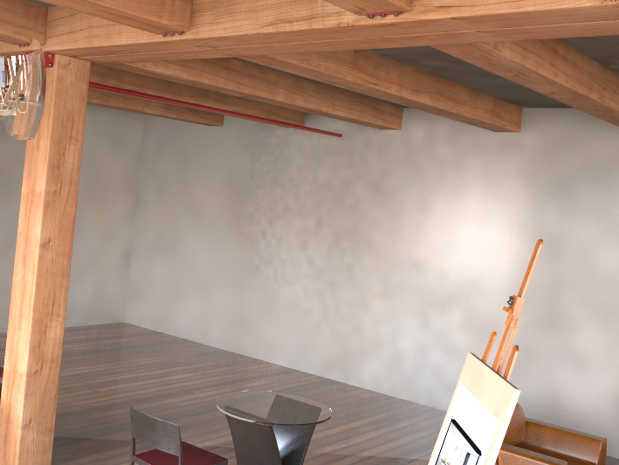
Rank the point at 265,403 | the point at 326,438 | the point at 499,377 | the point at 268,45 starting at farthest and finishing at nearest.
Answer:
the point at 326,438 → the point at 265,403 → the point at 268,45 → the point at 499,377

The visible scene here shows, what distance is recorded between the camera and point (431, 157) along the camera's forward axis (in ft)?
29.5

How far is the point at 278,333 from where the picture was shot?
10.3 metres

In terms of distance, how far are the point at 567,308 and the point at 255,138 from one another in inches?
185

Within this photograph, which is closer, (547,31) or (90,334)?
(547,31)

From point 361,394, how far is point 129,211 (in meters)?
4.94

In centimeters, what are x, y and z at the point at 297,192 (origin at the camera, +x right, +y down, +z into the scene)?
(-16, -52, 1017)

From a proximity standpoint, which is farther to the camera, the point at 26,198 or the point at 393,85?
the point at 393,85

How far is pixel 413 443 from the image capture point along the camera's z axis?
7.55 metres

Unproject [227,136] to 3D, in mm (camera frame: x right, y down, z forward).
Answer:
(-1173, -1365, 10947)

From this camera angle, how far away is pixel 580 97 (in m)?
5.63

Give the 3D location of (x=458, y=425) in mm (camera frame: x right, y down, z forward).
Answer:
(664, 855, 3569)

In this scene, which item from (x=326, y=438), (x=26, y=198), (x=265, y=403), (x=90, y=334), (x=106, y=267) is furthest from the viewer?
(x=106, y=267)

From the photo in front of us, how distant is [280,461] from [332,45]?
2.46 metres

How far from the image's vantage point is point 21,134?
182 centimetres

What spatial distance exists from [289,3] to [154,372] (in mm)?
6187

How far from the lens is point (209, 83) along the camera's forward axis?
6.61 m

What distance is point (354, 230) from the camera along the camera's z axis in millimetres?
9625

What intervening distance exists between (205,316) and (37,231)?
5.81m

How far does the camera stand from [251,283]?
10619 millimetres

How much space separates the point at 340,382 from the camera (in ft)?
31.8

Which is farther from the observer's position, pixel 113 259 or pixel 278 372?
pixel 113 259

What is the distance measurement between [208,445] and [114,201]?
582 cm
